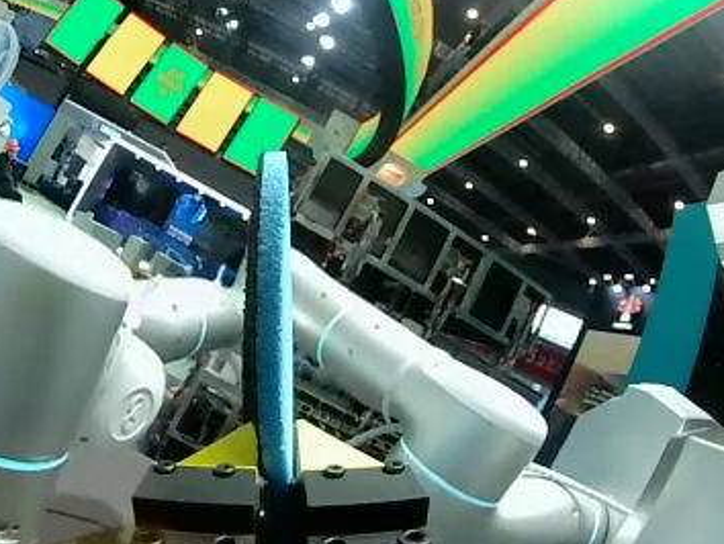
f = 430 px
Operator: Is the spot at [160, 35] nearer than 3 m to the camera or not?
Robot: no
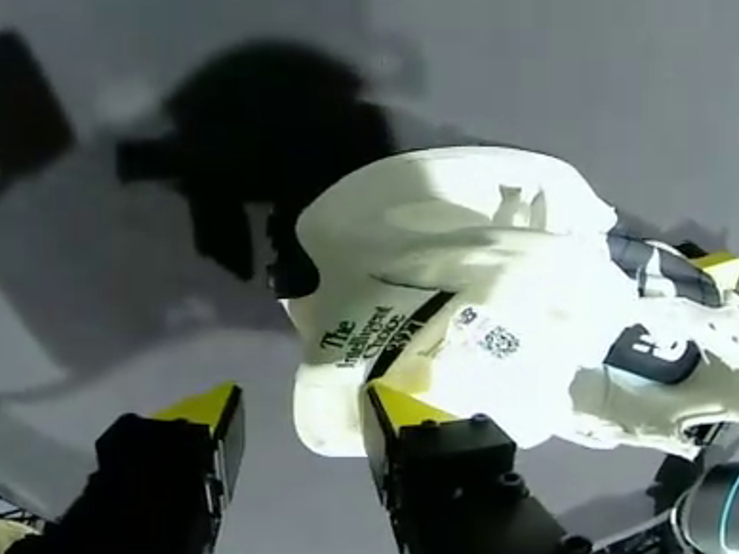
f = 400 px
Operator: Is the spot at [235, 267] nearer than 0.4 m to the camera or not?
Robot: yes
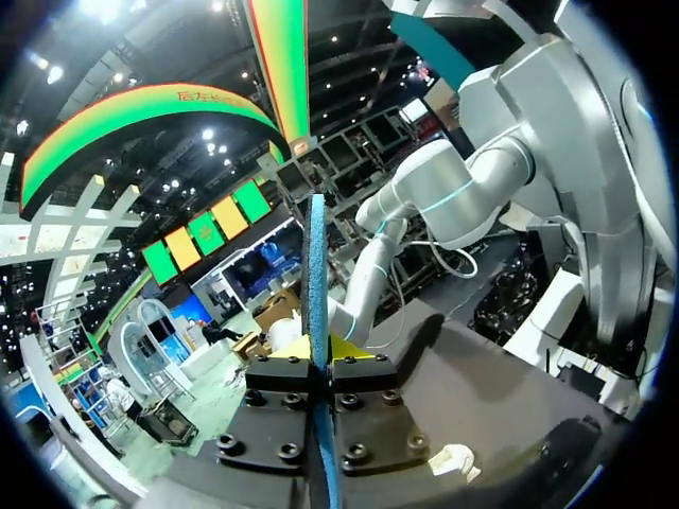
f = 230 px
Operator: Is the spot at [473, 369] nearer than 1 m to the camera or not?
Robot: yes
